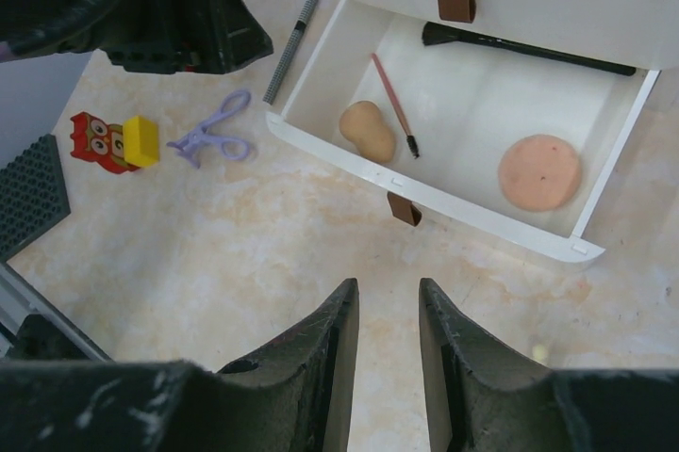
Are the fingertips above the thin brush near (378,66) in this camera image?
no

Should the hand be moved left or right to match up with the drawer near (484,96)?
right

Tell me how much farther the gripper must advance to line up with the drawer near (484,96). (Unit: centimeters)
22.6

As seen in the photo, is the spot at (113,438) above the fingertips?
no

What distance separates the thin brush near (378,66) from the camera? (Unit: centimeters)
37.9

